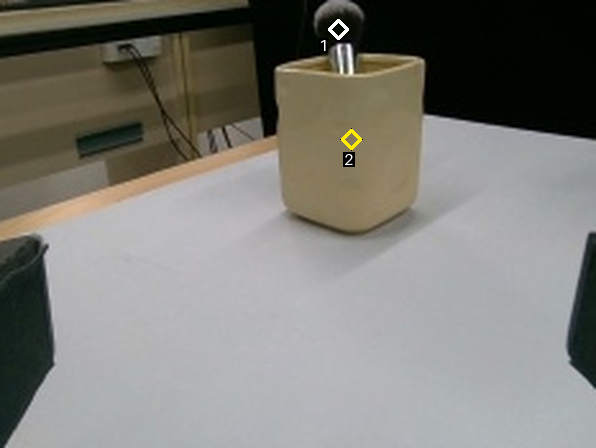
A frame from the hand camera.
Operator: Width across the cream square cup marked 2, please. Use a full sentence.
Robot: To grasp the cream square cup marked 2, the gripper must open about 3.9 inches.
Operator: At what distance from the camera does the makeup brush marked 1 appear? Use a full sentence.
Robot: The makeup brush marked 1 sits 15.9 inches from the camera.
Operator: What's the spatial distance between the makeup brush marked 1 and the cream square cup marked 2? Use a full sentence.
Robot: Taking depth into account, the makeup brush marked 1 and the cream square cup marked 2 are 4.0 inches apart.
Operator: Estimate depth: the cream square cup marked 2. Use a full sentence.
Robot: From the lens, the cream square cup marked 2 is about 13.8 inches away.
